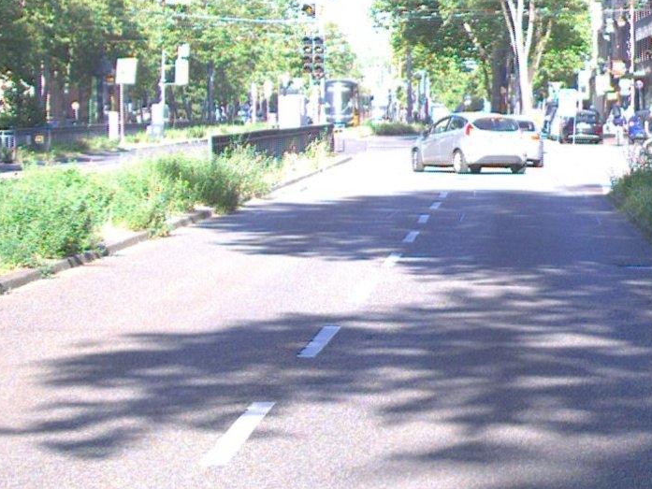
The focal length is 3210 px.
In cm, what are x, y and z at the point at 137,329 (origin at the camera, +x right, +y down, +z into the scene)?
(-133, 59, 2284)

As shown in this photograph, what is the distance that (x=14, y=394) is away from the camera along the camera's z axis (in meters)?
17.4

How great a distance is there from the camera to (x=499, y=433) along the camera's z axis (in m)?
15.5

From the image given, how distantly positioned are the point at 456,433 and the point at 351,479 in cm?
194

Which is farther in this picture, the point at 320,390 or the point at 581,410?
the point at 320,390

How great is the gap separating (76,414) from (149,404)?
0.56 meters

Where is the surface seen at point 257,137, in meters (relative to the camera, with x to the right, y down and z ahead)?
(-1.13, -1.76, 53.24)

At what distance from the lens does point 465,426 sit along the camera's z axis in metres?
15.9

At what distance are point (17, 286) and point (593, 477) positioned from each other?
11.8 metres

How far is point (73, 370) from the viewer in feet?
62.6

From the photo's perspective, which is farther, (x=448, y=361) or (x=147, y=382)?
(x=448, y=361)

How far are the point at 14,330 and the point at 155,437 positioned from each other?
731cm

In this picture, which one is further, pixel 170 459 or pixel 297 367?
pixel 297 367

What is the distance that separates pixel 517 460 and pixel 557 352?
6.67m

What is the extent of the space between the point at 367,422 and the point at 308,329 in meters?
6.98

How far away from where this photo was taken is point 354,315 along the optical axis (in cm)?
2433

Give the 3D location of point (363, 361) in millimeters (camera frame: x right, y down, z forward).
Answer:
(231, 723, 20038)

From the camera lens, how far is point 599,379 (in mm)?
18684

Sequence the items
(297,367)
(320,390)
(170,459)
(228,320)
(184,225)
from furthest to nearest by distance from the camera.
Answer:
(184,225) > (228,320) > (297,367) > (320,390) > (170,459)

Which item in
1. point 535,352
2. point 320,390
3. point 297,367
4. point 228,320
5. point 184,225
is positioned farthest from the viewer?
point 184,225

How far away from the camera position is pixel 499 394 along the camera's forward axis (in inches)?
696

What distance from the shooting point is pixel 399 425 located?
1588 centimetres

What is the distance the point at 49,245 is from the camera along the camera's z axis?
2787cm
